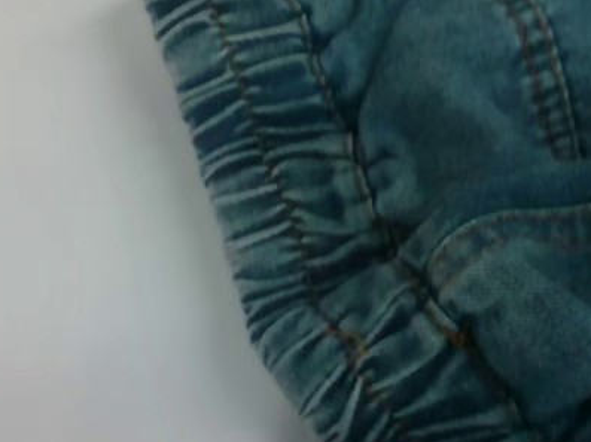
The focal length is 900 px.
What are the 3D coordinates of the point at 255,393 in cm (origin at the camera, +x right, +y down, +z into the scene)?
(-1.0, 4.4, 23.2)

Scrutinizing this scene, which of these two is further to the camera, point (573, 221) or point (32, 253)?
point (32, 253)

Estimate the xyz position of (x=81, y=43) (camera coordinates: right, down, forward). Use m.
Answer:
(-0.062, -0.052, 0.268)

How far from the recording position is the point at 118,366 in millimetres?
238

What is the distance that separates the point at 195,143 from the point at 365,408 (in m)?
0.09

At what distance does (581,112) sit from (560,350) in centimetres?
6.6

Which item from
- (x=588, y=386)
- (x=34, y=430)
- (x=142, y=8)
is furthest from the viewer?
(x=142, y=8)

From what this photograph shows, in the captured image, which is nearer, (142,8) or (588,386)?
(588,386)

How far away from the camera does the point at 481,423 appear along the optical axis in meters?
0.21

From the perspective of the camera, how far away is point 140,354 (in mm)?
238

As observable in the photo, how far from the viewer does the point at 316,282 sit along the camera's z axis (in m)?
0.23

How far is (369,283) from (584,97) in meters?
0.07

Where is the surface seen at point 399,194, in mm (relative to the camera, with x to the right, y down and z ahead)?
(26, -7, 228)

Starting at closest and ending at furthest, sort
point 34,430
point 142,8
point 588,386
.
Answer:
point 588,386
point 34,430
point 142,8

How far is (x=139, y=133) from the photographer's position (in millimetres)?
257

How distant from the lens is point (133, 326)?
0.24 metres

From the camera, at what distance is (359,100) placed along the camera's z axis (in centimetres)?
24.1

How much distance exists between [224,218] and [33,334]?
0.06 metres

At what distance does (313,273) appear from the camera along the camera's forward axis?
227mm

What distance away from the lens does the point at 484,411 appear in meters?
0.21

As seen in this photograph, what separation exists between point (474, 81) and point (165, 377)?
11.0 cm

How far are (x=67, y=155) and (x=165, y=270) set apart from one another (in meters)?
0.04
